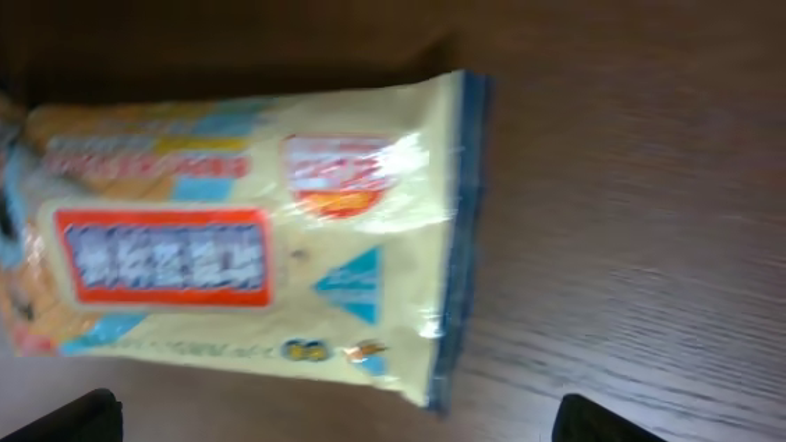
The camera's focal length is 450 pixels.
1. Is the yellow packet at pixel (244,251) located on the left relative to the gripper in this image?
yep
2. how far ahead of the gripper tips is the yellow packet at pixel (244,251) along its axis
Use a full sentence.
The fingertips would draw even with the yellow packet at pixel (244,251) after a forward move of 3.4 inches.
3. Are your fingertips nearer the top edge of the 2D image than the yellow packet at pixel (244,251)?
Nope.
